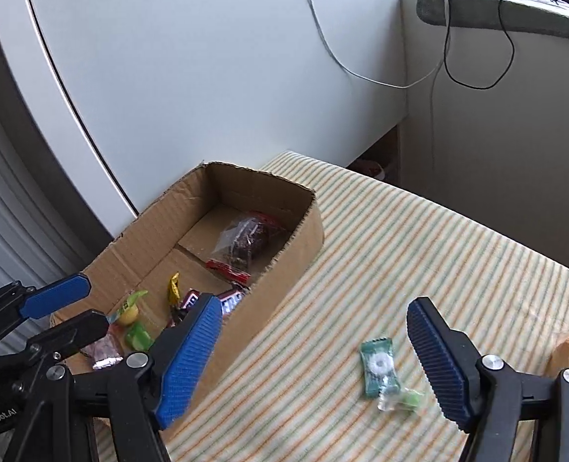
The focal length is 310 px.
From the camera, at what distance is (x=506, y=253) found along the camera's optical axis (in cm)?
22.9

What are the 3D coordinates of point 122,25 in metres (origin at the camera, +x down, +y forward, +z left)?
(-0.195, 0.216, 0.164)

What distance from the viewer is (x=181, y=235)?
1.123ft

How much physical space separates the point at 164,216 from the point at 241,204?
0.289ft

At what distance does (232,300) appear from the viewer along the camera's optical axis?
244mm

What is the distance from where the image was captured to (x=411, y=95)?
1.949 ft

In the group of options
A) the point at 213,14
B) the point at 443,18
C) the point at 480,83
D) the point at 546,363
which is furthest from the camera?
the point at 480,83

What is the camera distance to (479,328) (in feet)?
0.639

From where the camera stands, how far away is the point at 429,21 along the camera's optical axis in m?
0.439

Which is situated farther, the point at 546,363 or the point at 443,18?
the point at 443,18

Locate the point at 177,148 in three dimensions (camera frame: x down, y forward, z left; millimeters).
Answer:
(-93, 329, 125)

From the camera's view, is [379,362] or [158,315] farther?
[158,315]

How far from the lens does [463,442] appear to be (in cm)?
14.3

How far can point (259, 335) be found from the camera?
24.4 cm

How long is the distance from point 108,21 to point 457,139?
657mm

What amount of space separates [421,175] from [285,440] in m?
0.707

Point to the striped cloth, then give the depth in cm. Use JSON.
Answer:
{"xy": [459, 263], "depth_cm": 23.8}

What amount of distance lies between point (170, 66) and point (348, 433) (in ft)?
1.206
